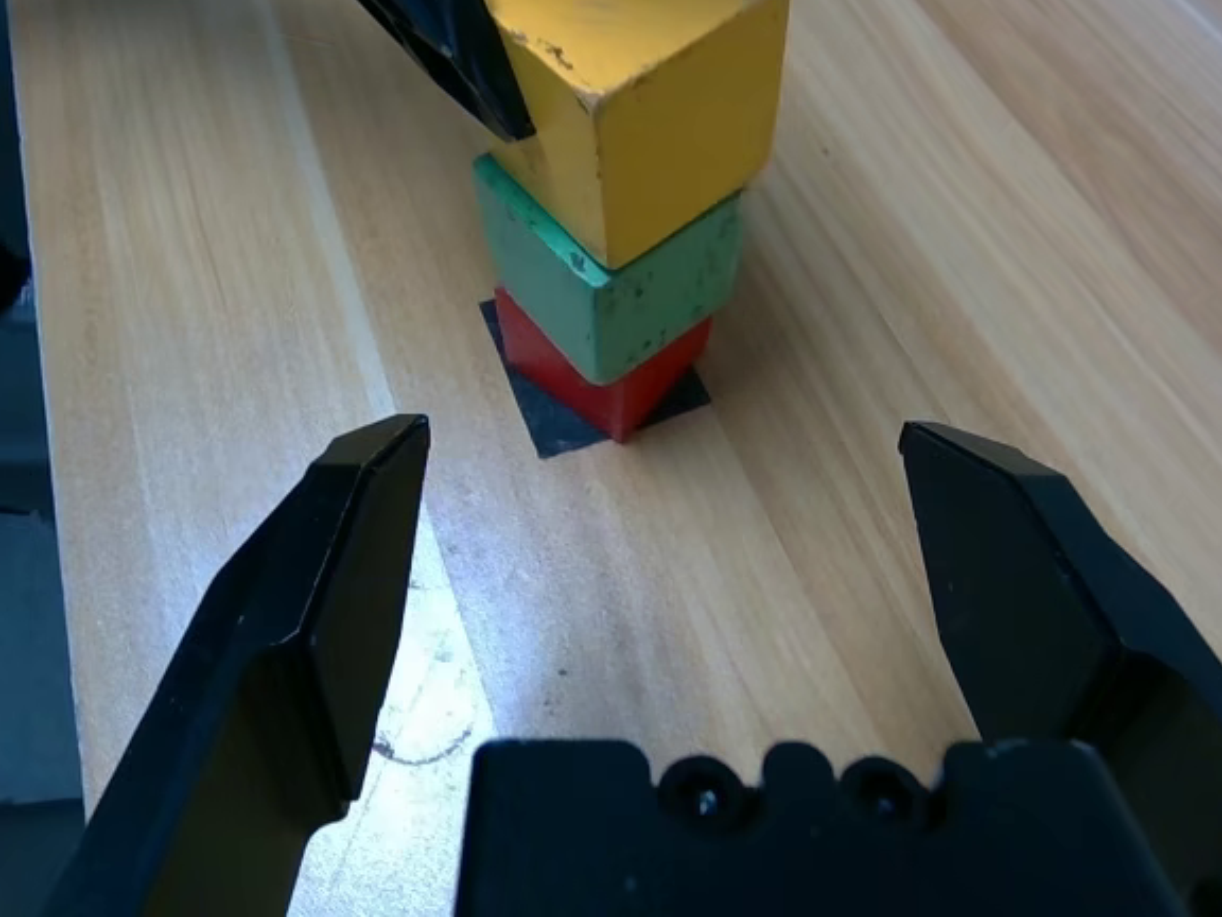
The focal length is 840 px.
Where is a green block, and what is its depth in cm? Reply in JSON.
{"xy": [620, 281], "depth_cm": 15.6}
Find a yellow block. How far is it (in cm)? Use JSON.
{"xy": [641, 68], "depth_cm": 12.5}
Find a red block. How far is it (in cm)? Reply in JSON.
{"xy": [624, 408], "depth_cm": 20.6}
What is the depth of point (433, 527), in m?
0.211
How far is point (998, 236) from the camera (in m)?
0.245
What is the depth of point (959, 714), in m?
0.181
